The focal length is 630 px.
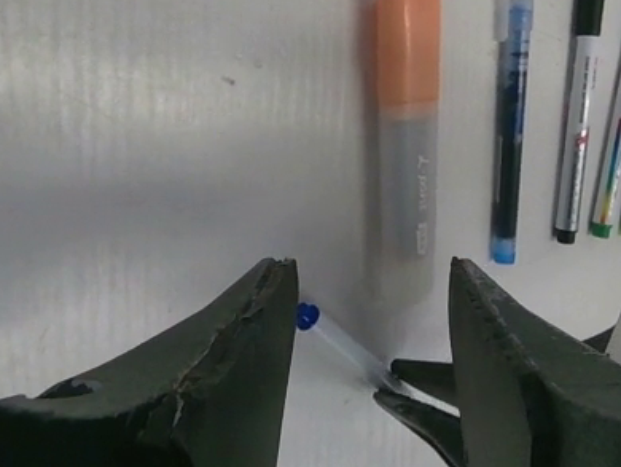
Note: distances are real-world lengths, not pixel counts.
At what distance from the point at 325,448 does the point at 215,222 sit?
10.5 cm

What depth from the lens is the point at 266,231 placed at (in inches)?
8.23

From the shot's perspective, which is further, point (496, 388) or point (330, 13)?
point (330, 13)

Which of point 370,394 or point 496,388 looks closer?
point 496,388

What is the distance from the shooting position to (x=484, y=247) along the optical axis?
27.4 cm

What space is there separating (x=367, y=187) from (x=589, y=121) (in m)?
0.13

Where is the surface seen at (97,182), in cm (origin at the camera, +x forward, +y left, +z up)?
(17.6, 5.8, 1.4)

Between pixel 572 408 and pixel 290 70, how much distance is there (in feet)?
0.53

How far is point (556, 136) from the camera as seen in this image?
0.28 meters

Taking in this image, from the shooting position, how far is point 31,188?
0.549 ft

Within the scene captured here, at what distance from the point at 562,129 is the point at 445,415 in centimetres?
15.5

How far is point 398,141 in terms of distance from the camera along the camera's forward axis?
0.705ft

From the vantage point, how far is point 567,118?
0.937ft

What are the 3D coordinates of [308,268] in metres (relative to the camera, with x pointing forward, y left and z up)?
(0.222, 0.000, -0.012)

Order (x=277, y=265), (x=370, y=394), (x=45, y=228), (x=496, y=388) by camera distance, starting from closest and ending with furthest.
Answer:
1. (x=496, y=388)
2. (x=277, y=265)
3. (x=45, y=228)
4. (x=370, y=394)

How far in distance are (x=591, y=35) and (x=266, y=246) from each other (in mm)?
180

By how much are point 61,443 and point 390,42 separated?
7.06 inches

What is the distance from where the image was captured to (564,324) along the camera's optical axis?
32.4cm

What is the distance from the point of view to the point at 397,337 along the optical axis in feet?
0.84

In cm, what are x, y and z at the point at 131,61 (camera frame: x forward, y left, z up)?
(17.3, 4.9, 4.7)

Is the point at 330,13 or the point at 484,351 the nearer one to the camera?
the point at 484,351

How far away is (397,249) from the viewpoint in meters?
0.23

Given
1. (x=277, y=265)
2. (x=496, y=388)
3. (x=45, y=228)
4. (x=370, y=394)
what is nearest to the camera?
(x=496, y=388)
